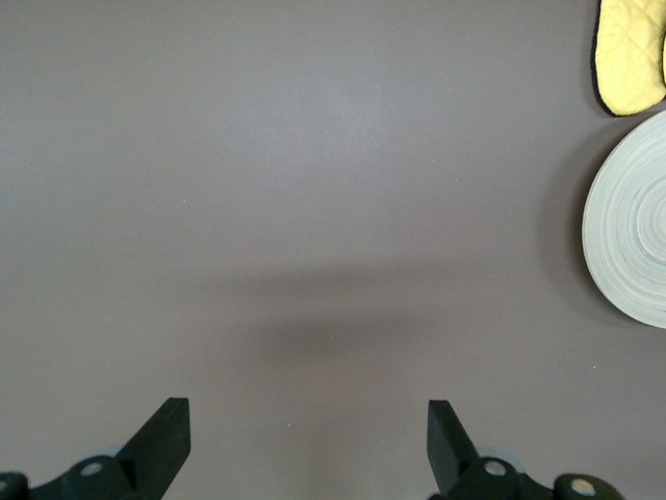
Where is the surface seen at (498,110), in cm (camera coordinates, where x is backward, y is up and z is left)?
(-52.3, 18.7, -21.2)

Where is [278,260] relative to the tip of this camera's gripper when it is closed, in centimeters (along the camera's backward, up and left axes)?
(-39.1, 5.3, 6.9)

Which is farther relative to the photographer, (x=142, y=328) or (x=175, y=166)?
(x=142, y=328)

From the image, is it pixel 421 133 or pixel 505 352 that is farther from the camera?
pixel 505 352

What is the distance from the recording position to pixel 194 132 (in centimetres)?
52.8

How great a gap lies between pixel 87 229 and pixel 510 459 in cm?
69.7

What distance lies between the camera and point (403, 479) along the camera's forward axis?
610mm

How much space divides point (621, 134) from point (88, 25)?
0.70 metres

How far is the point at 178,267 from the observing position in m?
0.56

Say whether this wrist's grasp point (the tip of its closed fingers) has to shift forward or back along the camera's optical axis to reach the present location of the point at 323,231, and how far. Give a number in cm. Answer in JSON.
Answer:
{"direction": "forward", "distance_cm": 38.4}

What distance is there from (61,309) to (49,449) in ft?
0.73

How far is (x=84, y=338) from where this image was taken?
57.5cm

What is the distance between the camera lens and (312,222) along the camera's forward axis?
1.792 ft

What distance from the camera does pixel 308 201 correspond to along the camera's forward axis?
21.34 inches

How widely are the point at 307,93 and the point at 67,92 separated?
12.32 inches

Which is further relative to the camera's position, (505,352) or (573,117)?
(505,352)

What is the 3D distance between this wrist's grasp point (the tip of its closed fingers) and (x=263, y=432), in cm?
48.9

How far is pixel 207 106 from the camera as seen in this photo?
52.3 cm

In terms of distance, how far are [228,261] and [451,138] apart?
1.123 feet

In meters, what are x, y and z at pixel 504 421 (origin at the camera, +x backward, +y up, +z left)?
(-0.593, -0.247, -0.249)

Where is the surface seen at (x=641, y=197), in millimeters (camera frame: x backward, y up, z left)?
(-521, 74, -399)

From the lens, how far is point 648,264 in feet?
1.76

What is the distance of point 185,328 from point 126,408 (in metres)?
0.16

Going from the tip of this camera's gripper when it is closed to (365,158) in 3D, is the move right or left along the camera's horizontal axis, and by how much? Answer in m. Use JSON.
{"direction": "right", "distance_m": 0.049}

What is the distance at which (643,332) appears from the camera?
573mm
